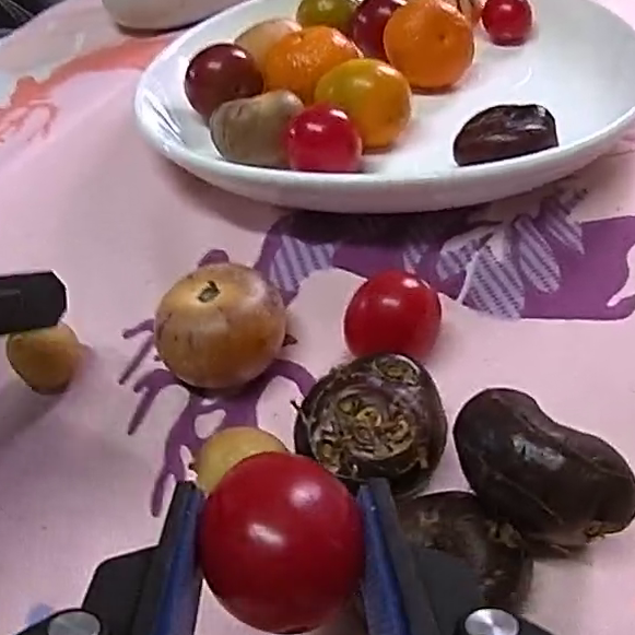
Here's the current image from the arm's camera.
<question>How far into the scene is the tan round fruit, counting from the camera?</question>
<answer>Approximately 20 cm</answer>
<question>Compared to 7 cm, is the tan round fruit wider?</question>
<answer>No</answer>
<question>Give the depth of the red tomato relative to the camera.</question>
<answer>Approximately 10 cm</answer>
